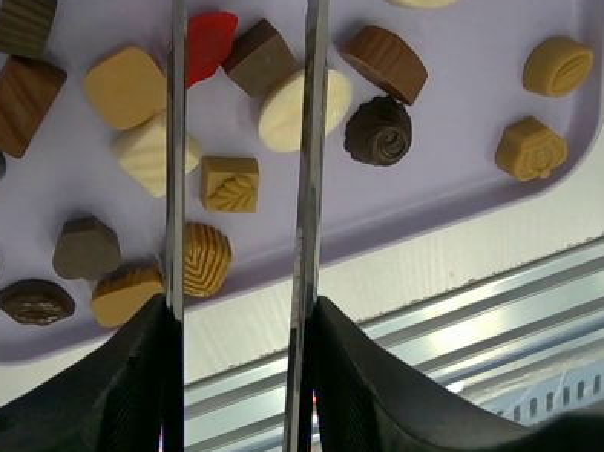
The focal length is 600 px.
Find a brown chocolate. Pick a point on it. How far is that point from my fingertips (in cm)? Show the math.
Where the fingertips would meet: at (239, 314), depth ~ 14.9 cm
Brown chocolate: at (379, 129), depth ~ 24.1 cm
Ahead = object depth - fingertip depth = 24.1 - 14.9 = 9.2 cm
Right of the fingertips ~ 5.4 cm
Down from the fingertips ~ -6.3 cm
Distance = sqrt(ahead**2 + right**2 + down**2) = sqrt(9.2**2 + 5.4**2 + (-6.3)**2) = 12.4 cm
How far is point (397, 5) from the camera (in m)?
0.226
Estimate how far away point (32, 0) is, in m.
0.195
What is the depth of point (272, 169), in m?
0.257
